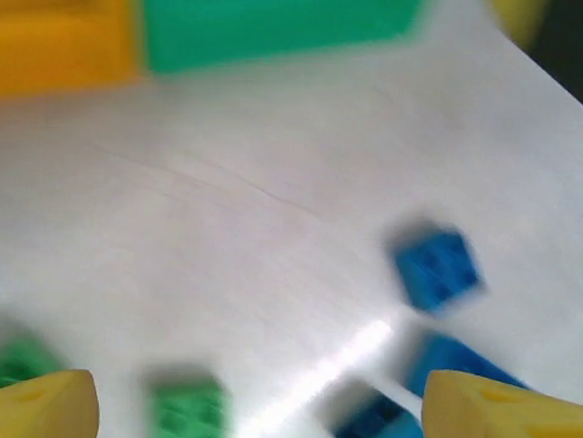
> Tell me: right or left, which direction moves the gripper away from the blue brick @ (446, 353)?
Left.
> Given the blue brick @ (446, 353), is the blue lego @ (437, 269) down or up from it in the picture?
Up.
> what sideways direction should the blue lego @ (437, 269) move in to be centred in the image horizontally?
Left.
